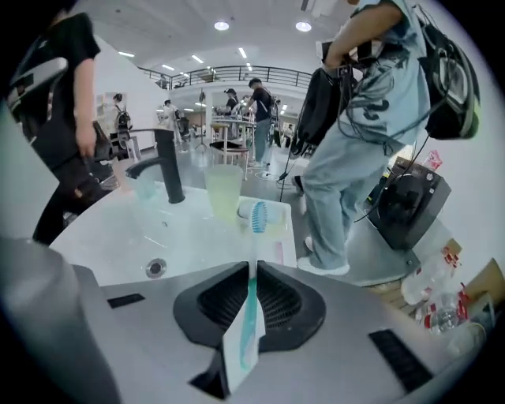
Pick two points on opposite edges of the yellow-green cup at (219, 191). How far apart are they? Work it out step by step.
True span ≈ 6.7 cm
Endpoints: (207, 190), (240, 194)
Span in the image = √((240 − 207)² + (194 − 190)²) = 33 px
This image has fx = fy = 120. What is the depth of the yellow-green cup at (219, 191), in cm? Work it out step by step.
Distance from the camera = focal length × true span / span in the image = 120 × 6.7 / 33 = 24.4 cm
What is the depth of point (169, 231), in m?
0.25
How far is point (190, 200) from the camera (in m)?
0.30
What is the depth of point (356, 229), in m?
1.02
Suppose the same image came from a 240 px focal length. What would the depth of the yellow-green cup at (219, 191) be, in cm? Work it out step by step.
Distance from the camera = focal length × true span / span in the image = 240 × 6.7 / 33 = 48.7 cm
